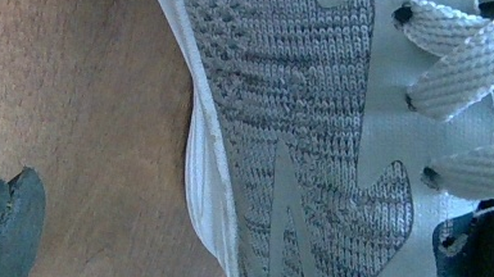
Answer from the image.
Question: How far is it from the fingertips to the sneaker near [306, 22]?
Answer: About 4 centimeters.

